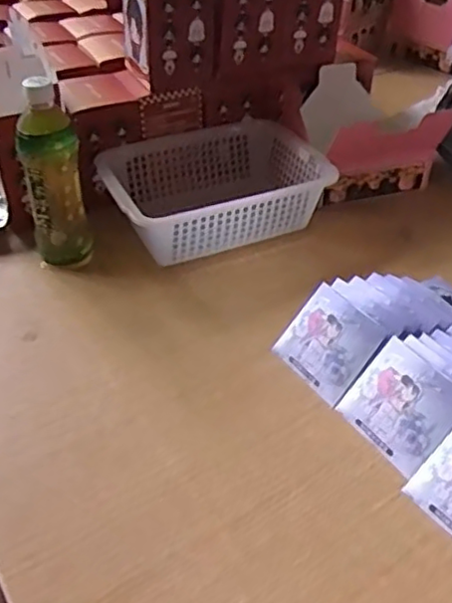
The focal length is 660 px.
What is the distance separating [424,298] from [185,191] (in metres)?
0.353

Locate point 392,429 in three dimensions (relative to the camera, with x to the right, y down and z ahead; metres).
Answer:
(0.142, 0.108, 0.570)

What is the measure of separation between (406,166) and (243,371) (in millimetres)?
392

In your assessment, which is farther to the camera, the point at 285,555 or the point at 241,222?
the point at 241,222

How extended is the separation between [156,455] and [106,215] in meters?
0.362

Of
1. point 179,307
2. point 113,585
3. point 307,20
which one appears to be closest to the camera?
point 113,585

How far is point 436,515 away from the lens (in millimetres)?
527

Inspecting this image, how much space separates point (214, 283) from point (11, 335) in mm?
226

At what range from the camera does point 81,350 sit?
67.7 centimetres

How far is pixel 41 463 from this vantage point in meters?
0.574

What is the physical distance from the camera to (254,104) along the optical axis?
86.6 cm

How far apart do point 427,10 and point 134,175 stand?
710 millimetres

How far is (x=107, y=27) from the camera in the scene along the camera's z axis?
3.315 ft

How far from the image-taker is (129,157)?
2.698 feet

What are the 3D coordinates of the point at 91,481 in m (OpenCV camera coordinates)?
(-0.113, 0.149, 0.563)

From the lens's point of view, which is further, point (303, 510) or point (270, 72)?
point (270, 72)

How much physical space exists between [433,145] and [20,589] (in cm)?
68.4

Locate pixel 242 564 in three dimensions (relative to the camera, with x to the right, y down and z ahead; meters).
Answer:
(0.012, 0.193, 0.501)

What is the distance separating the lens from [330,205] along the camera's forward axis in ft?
2.828

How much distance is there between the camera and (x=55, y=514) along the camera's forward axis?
53.7 cm

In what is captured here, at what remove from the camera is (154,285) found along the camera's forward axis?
0.759 metres

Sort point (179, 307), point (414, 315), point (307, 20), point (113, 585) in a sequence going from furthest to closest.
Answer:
point (307, 20)
point (179, 307)
point (414, 315)
point (113, 585)
